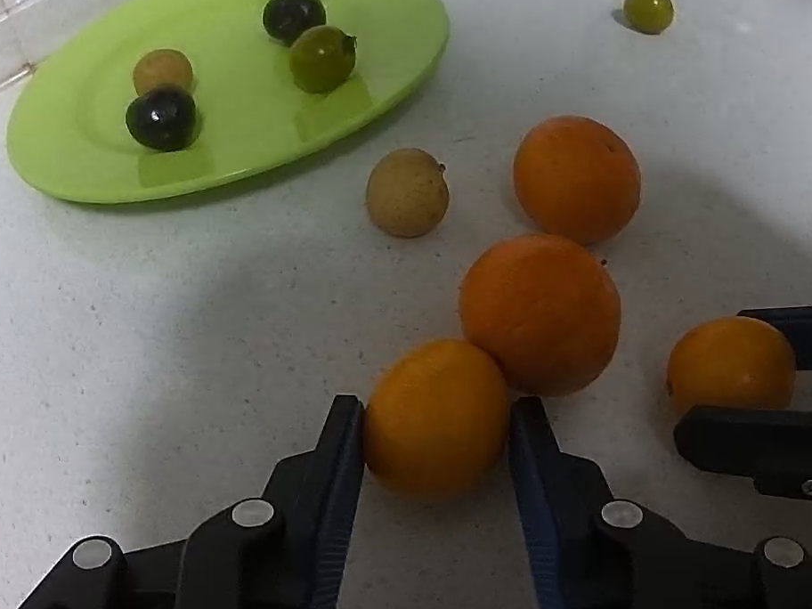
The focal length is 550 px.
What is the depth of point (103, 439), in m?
0.127
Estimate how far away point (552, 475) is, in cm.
9.1
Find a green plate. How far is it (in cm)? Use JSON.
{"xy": [69, 144], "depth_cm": 18.8}
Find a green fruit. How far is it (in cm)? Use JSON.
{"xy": [320, 56], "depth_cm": 20.2}
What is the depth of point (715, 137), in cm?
21.3
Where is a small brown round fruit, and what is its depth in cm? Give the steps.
Position in the image: (405, 197)
Opposite edges: (407, 149), (407, 237)
Span in pixels = 237 − 149 = 88 px
Physical span ≈ 2.7 cm
Depth = focal length × physical span ÷ span in pixels = 550 × 2.7 ÷ 88 = 16.9 cm
